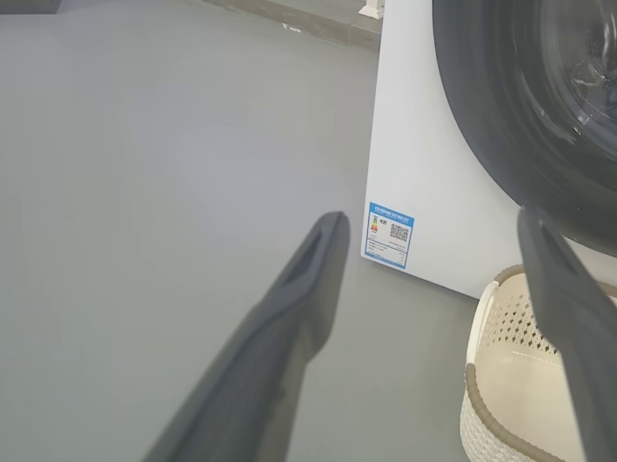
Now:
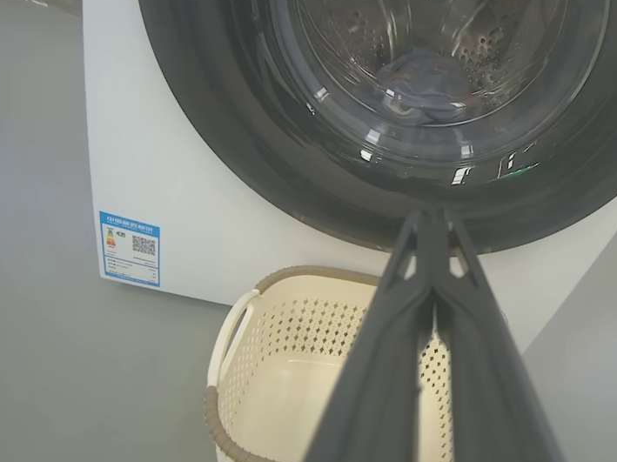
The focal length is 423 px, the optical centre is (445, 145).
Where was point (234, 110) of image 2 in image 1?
[494, 122]
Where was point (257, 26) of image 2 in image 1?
[517, 46]
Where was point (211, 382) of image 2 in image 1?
[470, 360]
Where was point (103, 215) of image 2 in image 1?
[372, 205]
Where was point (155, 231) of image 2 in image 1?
[410, 221]
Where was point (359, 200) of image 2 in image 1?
[603, 208]
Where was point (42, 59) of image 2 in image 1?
[300, 74]
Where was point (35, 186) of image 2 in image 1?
[306, 176]
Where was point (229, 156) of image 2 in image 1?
[485, 161]
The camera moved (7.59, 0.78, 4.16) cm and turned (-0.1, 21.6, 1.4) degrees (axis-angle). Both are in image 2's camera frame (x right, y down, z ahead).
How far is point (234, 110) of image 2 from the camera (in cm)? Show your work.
In image 1: (494, 122)
Lens distortion: small
With the camera's turn undone = (494, 122) rotated by (0.1, -21.6, -1.4) degrees = (331, 121)
Disparity in x = 331 - 234 = 97 px
Pixels from centre = 331 - 445 = -114 px
Depth = (focal length × move right - pixels from centre × move ahead) / disparity = (423 × 7.59 - (-114) × 4.16) / 97 = (3210.57 - (-474.24)) / 97 = 3684.81 / 97 = 38.0 cm
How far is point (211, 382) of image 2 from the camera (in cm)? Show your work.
In image 1: (470, 360)
Lens distortion: too large to triangulate
Depth ≈ 35.2 cm
